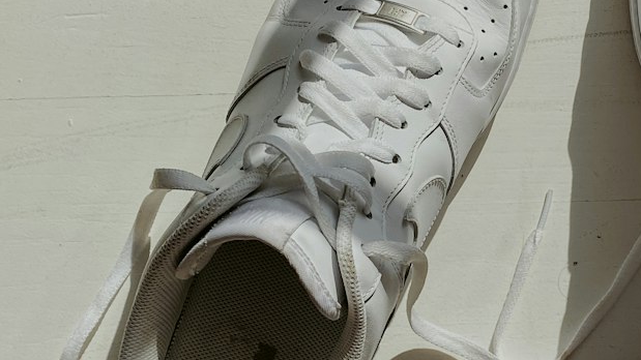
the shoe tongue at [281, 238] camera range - 49.4 centimetres
